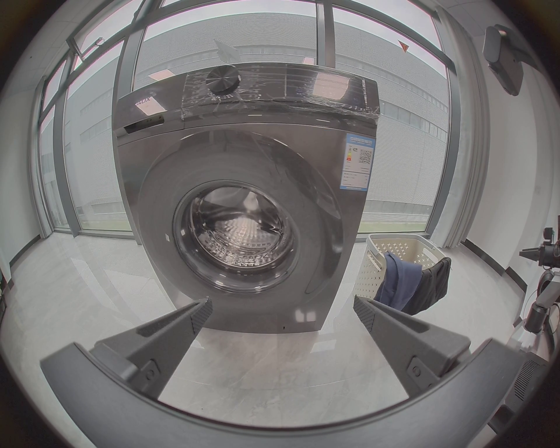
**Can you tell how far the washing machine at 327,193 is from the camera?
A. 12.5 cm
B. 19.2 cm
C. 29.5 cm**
C.

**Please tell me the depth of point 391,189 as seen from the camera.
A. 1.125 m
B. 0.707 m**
A.

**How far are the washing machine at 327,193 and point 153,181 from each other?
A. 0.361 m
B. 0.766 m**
A.

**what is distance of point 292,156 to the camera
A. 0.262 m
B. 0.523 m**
A.

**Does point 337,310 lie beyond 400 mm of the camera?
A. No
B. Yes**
B.

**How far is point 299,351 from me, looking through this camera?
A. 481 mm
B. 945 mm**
A.

